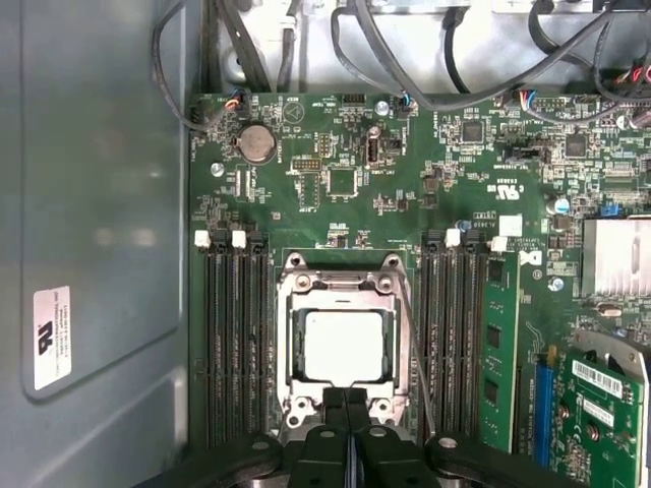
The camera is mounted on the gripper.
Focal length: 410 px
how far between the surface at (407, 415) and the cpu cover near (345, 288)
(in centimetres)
8.3
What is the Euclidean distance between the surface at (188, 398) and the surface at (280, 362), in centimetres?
6.0
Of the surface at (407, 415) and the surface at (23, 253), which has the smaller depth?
surface at (23, 253)
